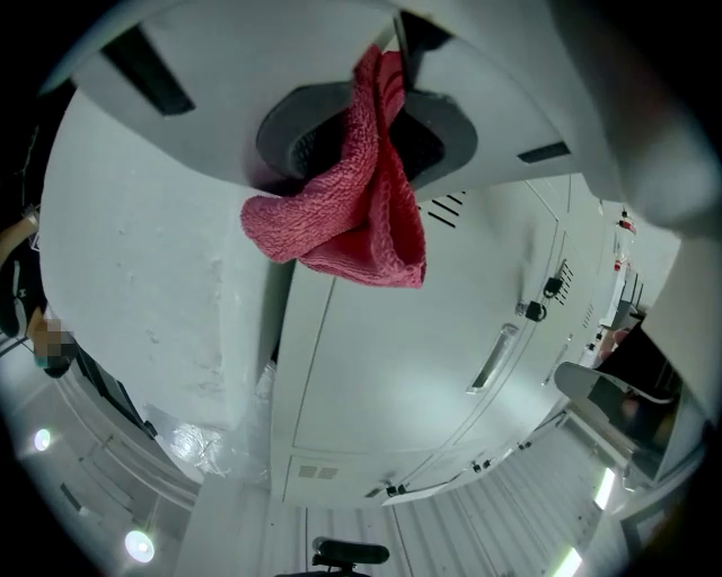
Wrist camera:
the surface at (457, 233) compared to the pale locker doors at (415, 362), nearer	The surface at (457, 233)
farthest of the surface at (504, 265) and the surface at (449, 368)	The surface at (449, 368)
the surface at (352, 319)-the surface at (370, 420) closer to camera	The surface at (352, 319)
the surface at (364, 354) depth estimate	14.7 centimetres
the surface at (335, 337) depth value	13.9 centimetres
